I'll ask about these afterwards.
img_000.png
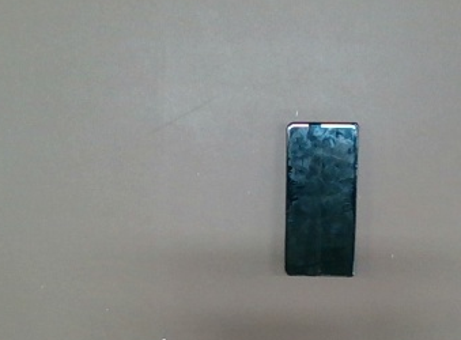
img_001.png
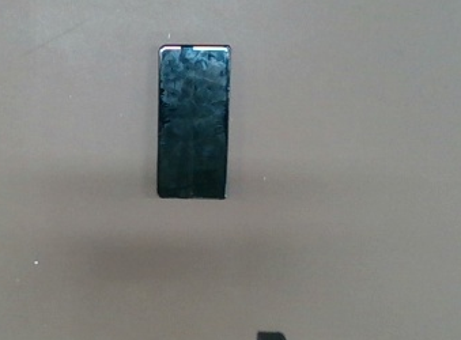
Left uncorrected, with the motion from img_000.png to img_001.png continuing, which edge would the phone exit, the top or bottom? top
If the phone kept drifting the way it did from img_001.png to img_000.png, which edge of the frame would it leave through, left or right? right
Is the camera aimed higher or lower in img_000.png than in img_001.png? higher
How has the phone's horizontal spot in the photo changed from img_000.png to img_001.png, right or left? left
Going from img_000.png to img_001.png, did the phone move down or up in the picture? up
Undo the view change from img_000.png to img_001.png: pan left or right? left
